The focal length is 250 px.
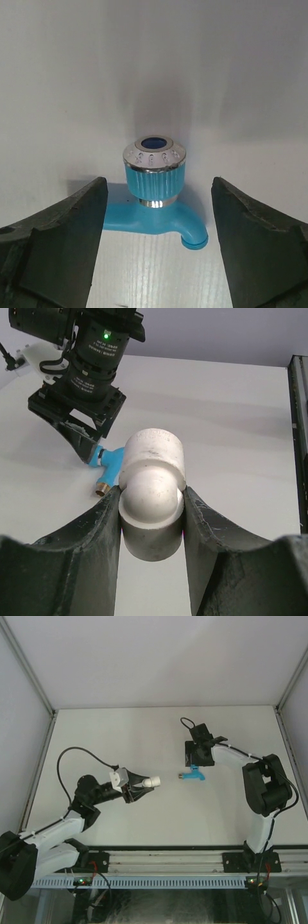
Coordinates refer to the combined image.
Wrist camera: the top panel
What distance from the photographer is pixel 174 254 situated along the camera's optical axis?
0.209 m

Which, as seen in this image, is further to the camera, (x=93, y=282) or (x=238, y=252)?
(x=93, y=282)

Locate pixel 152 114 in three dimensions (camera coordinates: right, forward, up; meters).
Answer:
(-0.001, 0.169, 0.027)

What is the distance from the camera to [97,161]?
0.186 metres

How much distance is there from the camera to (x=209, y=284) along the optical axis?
0.711ft

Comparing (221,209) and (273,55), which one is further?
(273,55)

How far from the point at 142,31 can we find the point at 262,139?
105 mm

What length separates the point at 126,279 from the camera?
22.4 cm

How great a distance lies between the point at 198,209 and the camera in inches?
7.55

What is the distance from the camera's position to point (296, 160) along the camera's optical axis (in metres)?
0.171

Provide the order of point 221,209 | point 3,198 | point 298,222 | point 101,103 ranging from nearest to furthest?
point 298,222, point 221,209, point 101,103, point 3,198

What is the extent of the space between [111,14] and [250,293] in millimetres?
160

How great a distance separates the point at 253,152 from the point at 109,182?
4.18 inches

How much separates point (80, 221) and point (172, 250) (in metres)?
0.129

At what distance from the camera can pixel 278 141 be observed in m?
0.168

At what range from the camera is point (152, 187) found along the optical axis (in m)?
0.148

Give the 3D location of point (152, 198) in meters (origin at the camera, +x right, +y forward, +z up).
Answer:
(-0.001, 0.153, -0.027)

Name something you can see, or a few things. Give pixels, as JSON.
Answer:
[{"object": "water faucet", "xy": [155, 176]}]
